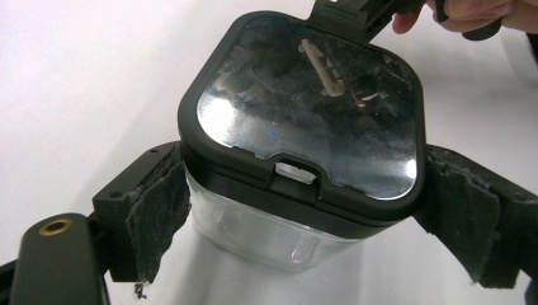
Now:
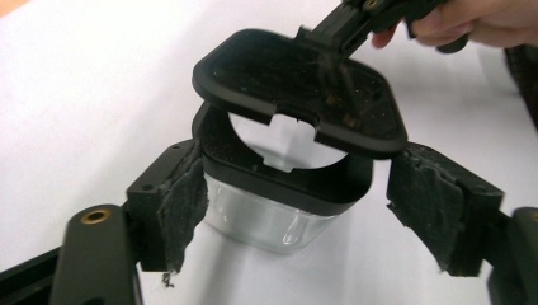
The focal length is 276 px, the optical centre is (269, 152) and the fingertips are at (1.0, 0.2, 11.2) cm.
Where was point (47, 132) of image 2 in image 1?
[17, 128]
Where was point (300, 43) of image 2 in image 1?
[315, 26]
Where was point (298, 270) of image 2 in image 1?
[310, 290]
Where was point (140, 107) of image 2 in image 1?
[128, 99]
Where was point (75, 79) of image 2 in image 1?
[53, 66]
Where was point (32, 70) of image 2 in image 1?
[2, 55]
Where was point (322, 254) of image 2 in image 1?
[337, 271]
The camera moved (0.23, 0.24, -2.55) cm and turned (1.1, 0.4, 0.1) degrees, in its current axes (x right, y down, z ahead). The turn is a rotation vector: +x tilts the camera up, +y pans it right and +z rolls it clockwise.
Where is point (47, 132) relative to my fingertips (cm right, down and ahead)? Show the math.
In image 1: (17, 128)
Lens distortion: small
Without the rotation = (17, 128) rotated by (-1.1, -0.4, -0.1) degrees = (14, 134)
Parallax in x = 14 - 47 = -33 px
Pixels from centre = 14 - 269 = -255 px
Depth = (focal length × move right - pixels from centre × move ahead) / parallax = (276 × 0.23 - (-255) × (-2.55)) / (-33) = (63.48 - 650.25) / (-33) = -586.77 / (-33) = 17.8 cm
Right of the camera = (x - centre x) × depth / focal length = (47 - 269) × 17.8 / 276 = -14.3 cm
Down from the camera = (y - centre y) × depth / focal length = (132 - 152) × 17.8 / 276 = -1.3 cm
From the fingertips = (right, down, depth) - fingertips = (-14.3, -1.3, 17.8) - (1.0, 0.2, 11.2) = (-15.3, -1.5, 6.6) cm
If I closed now, would that point be between the fingertips? no
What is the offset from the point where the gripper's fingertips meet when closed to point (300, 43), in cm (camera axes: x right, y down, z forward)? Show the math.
In image 1: (315, 26)
Lens distortion: small
Without the rotation = (315, 26) rotated by (-1.1, -0.4, -0.1) degrees = (312, 32)
Parallax in x = 312 - 300 = 12 px
Pixels from centre = 312 - 269 = 43 px
Depth = (focal length × move right - pixels from centre × move ahead) / parallax = (276 × 0.23 - 43 × (-2.55)) / 12 = (63.48 - (-109.65)) / 12 = 173.13 / 12 = 14.4 cm
Right of the camera = (x - centre x) × depth / focal length = (300 - 269) × 14.4 / 276 = 1.6 cm
Down from the camera = (y - centre y) × depth / focal length = (43 - 152) × 14.4 / 276 = -5.7 cm
From the fingertips = (right, down, depth) - fingertips = (1.6, -5.7, 14.4) - (1.0, 0.2, 11.2) = (0.6, -5.9, 3.2) cm
If I closed now, would that point be between the fingertips? no
